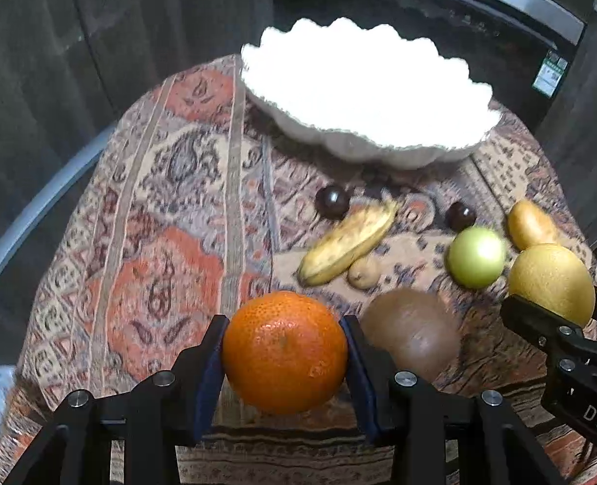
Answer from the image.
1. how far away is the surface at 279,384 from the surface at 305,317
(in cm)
2.3
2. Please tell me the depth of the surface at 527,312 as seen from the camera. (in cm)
11.7
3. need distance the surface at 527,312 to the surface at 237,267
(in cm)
19.1
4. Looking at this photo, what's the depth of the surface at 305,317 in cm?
9.6
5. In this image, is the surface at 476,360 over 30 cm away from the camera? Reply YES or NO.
NO.
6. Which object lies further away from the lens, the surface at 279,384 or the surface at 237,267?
surface at 237,267
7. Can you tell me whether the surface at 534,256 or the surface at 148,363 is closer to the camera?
surface at 534,256
